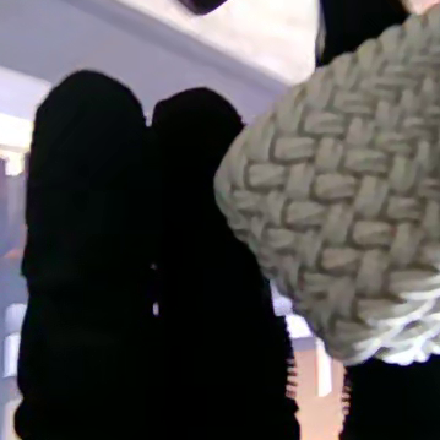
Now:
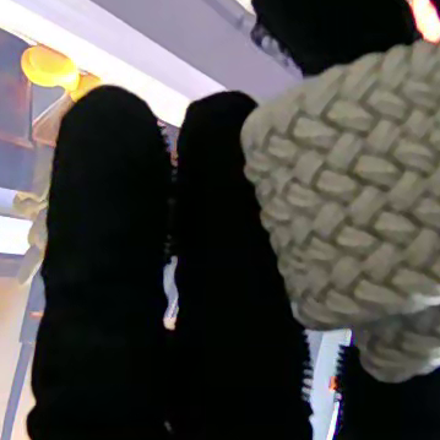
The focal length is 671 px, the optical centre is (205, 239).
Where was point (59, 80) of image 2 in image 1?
hidden
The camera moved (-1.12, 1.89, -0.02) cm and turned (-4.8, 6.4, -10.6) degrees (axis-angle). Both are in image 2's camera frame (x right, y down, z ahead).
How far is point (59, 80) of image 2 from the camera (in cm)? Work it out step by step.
Same point in image 1: hidden, so can't triangulate
Depth by eye ≈ 49.8 cm
